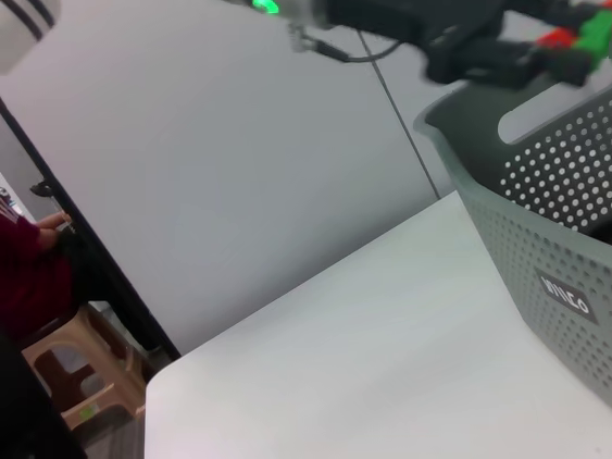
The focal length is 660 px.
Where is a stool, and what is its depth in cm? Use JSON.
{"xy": [83, 331], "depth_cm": 214.2}
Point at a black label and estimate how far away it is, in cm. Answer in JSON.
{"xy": [566, 295], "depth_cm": 36.7}
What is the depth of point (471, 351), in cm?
53.5
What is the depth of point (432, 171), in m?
0.836
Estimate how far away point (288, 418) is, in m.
0.578
